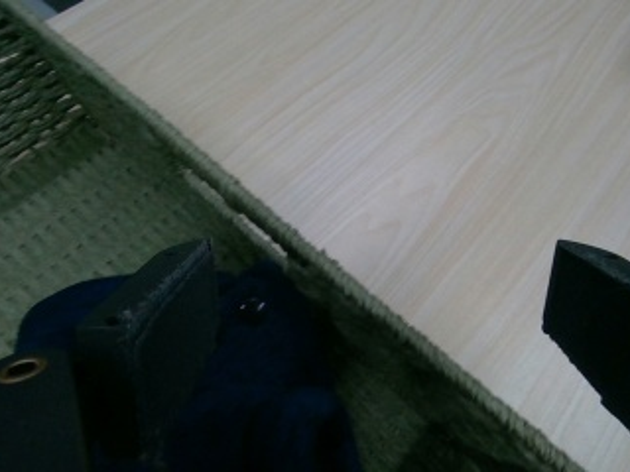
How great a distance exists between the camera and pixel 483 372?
257mm

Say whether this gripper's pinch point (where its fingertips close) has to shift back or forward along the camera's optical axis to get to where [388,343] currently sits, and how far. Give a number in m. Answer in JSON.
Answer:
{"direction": "forward", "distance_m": 0.057}

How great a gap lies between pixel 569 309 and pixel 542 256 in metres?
0.228

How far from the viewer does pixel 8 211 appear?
0.307 m

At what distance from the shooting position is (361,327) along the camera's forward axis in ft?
0.604

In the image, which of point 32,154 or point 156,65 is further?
point 156,65

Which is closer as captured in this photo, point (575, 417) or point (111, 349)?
point (111, 349)

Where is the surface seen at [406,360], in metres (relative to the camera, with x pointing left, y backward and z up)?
(-0.037, -0.170, -0.050)

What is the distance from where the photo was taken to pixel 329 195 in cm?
31.2

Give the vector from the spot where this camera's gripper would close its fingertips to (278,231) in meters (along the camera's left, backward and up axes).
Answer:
(0.032, -0.058, 0.009)

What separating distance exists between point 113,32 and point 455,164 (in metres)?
0.323

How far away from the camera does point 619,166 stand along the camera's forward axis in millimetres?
320

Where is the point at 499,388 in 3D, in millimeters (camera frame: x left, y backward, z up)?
(-112, -252, -93)

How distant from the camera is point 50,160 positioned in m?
0.326

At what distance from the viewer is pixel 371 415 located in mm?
242

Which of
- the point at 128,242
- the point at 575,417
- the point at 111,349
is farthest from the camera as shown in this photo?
the point at 128,242

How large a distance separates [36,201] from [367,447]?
27.4 cm

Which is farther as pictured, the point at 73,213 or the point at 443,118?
the point at 443,118

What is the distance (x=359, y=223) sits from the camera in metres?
0.302

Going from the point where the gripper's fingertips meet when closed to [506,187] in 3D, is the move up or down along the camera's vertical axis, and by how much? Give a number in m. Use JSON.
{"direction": "up", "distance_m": 0.044}

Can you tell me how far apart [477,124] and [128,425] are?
0.337 meters

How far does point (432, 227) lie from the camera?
0.299 m

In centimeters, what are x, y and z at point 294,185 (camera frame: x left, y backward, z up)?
(1.5, -31.6, 3.7)

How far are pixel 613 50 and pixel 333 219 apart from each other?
0.318 m

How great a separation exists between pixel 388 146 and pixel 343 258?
0.102 metres

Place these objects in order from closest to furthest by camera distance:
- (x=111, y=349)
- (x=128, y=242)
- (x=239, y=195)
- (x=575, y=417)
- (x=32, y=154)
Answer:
1. (x=111, y=349)
2. (x=239, y=195)
3. (x=575, y=417)
4. (x=128, y=242)
5. (x=32, y=154)

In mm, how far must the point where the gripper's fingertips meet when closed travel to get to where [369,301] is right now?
46
